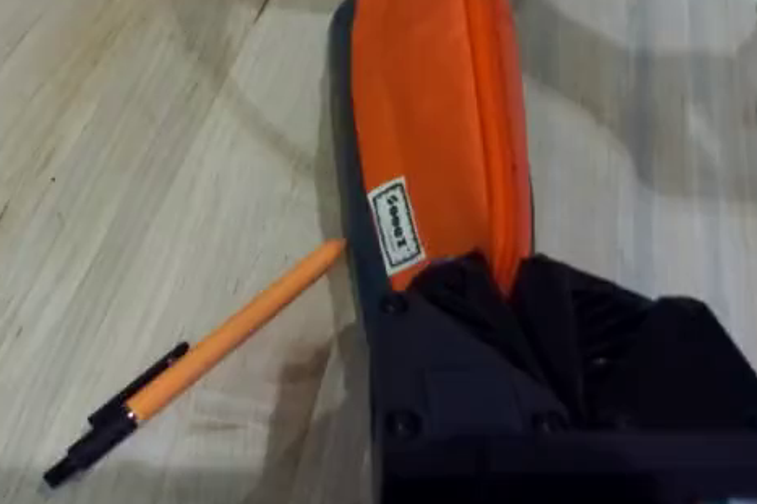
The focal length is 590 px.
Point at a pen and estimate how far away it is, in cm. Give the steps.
Position in the image: (174, 373)
Opposite edges: (44, 478), (340, 240)
Size in pixels = √((340 - 44)² + (478 - 240)²) = 380 px
Real size ≈ 14.3 cm
Depth = focal length · real size / size in pixels = 590 · 14.3 / 380 = 22.2 cm
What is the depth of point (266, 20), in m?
0.325
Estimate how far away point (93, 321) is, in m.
0.231
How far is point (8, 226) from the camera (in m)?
0.239
